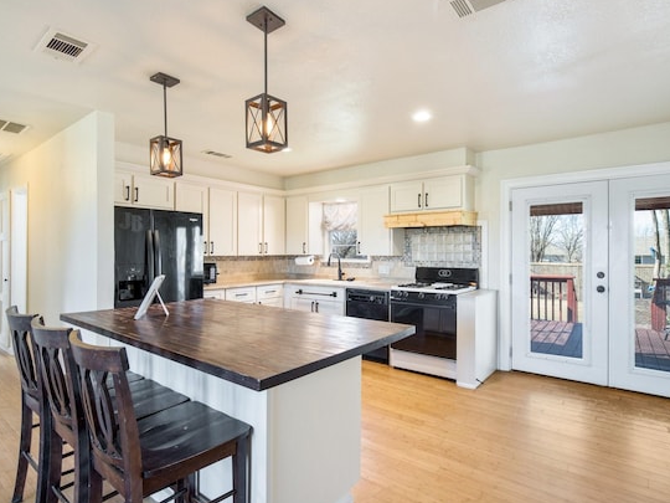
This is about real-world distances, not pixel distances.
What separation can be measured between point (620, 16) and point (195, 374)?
8.84ft

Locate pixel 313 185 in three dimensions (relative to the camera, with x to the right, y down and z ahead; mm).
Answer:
(-304, -957, 5794)

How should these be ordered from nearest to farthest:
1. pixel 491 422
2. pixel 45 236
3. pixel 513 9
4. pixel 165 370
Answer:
1. pixel 513 9
2. pixel 165 370
3. pixel 491 422
4. pixel 45 236

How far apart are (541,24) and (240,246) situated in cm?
426

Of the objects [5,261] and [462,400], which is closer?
[462,400]

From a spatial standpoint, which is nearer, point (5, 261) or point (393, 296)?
point (393, 296)

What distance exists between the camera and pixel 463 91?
2778 millimetres

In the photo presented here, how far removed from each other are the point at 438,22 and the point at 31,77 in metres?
2.61

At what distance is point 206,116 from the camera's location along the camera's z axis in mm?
3417

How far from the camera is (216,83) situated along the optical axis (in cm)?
274

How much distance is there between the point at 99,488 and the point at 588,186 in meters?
4.27

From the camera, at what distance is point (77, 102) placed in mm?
3123

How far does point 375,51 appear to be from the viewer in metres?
2.26

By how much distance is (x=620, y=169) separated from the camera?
3.51 m

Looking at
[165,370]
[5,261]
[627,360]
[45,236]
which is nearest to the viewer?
[165,370]

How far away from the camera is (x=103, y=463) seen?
1500mm

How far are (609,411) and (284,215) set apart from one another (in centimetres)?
454

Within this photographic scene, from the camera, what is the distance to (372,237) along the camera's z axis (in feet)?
16.2

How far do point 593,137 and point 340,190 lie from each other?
2.91 m

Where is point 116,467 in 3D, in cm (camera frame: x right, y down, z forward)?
(-76, 76, 145)

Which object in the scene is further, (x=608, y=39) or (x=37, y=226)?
(x=37, y=226)

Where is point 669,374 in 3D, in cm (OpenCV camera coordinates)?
(297, 109, 336)

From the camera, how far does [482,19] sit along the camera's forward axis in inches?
75.6
